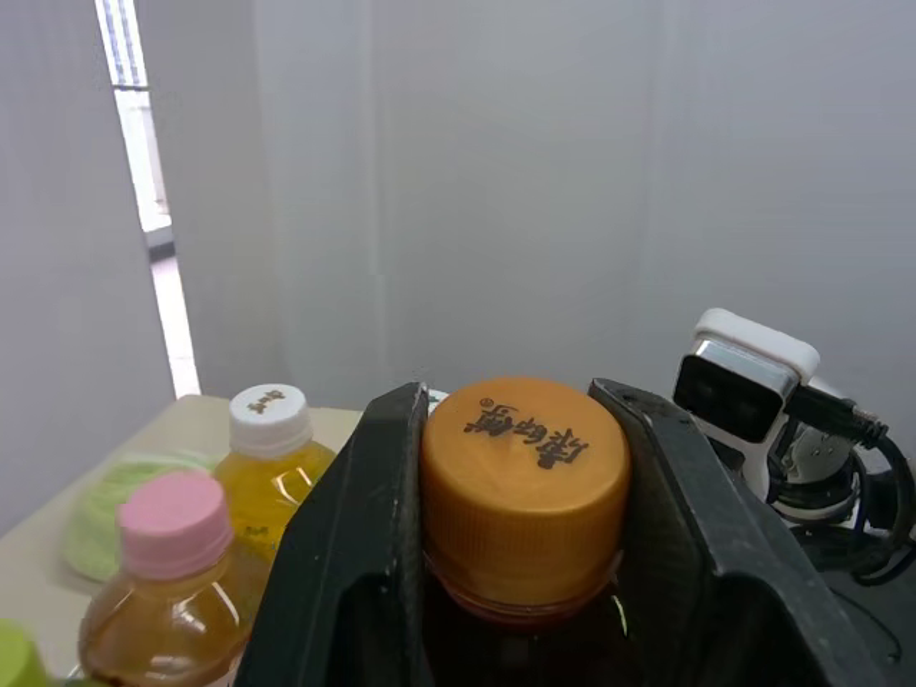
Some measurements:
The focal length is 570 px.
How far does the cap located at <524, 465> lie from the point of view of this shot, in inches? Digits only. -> 2.9
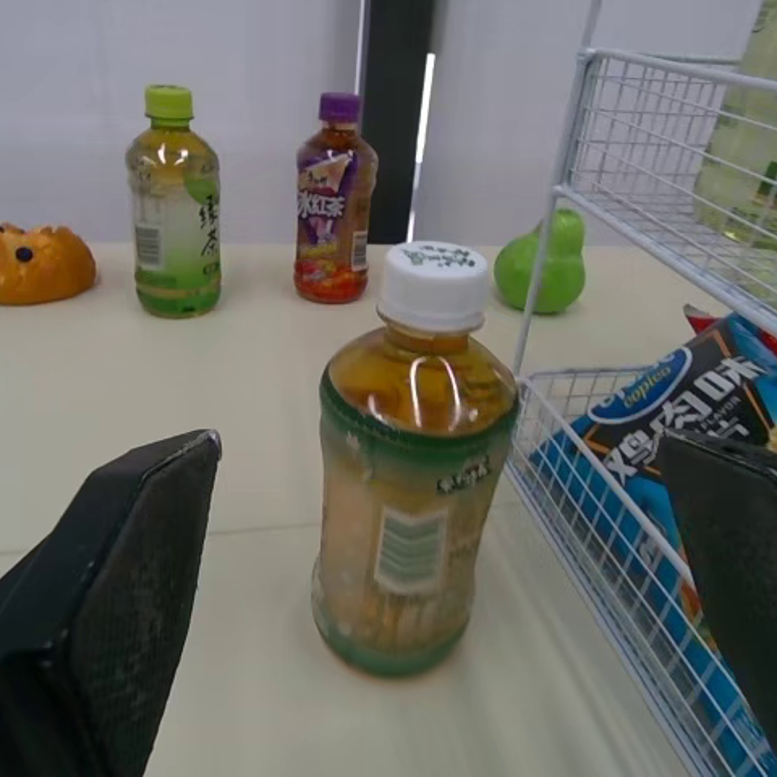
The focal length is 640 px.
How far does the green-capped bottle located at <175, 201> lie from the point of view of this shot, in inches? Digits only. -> 17.0
